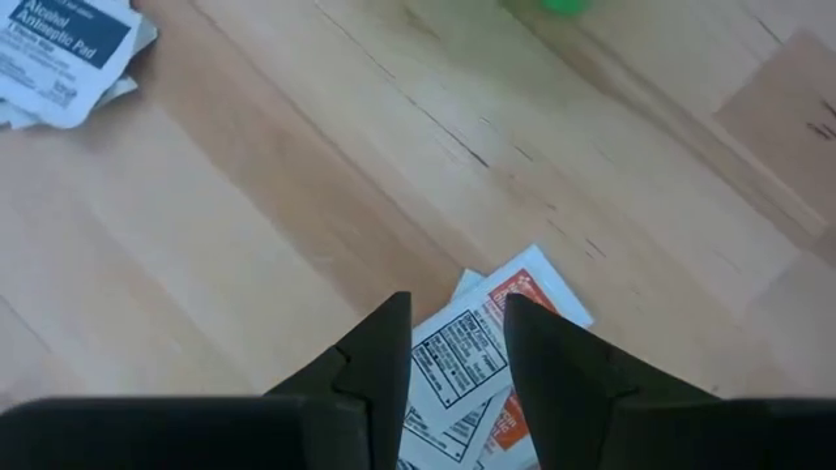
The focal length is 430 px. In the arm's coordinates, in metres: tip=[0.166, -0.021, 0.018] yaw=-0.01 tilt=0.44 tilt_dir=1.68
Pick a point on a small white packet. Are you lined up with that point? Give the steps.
Small white packet: at (460, 357)
Spot straight below the gripper: (456, 297)
Error right in the picture ≈ 0.001 m
Error up in the picture ≈ -0.020 m
Picture right, in the arm's axes = (cos(yaw), sin(yaw)) = (cos(-0.01), sin(-0.01)) = (1.000, -0.010)
Picture up, in the arm's axes = (-sin(yaw), cos(yaw)) = (0.010, 1.000)
Move = error right × picture right + error up × picture up = 0.001 × (1.000, -0.010) + (-0.020) × (0.010, 1.000) = (0.001, -0.020) m
Target = tip + move = (0.166, -0.021) + (0.001, -0.020) = (0.167, -0.041) m
Length of the move = √(0.001² + (-0.020)²) = 0.02002 m
Lined up (within 0.02 m)? 0.02002 ≥ 0.02, so no
